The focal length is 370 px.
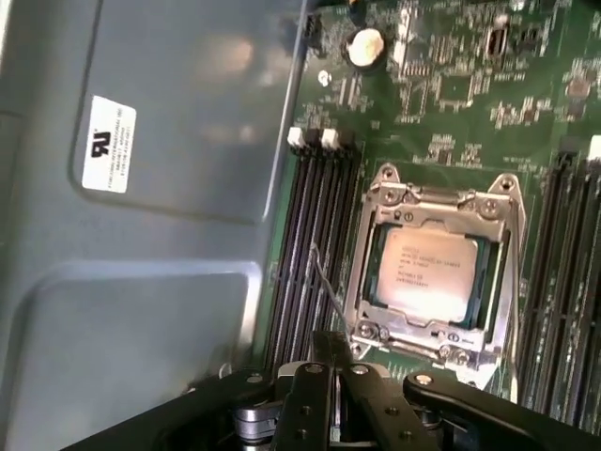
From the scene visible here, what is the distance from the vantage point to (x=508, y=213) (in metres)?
0.165

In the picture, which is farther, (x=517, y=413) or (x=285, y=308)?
(x=285, y=308)

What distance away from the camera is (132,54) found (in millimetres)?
126

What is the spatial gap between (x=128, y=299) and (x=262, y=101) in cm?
11.9

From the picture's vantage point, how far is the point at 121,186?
0.130m

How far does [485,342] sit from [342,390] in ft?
0.288

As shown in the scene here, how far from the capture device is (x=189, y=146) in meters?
0.156

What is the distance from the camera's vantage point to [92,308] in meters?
0.131

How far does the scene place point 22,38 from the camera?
0.096 m

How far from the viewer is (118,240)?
0.133 m

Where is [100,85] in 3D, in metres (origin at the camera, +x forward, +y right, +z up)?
(0.118, -0.064, 0.046)

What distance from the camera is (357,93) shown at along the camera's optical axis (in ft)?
0.668

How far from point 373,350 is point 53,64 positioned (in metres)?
0.174

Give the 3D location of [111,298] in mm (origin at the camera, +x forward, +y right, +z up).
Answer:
(137, -71, -25)

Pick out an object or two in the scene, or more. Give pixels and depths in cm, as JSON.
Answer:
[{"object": "cpu", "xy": [427, 272], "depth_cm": 17.4}, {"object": "case wall", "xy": [142, 236], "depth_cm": 14.2}]

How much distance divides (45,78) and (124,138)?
0.096 ft

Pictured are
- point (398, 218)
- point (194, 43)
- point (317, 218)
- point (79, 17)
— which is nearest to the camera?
point (79, 17)

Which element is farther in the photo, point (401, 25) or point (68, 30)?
point (401, 25)
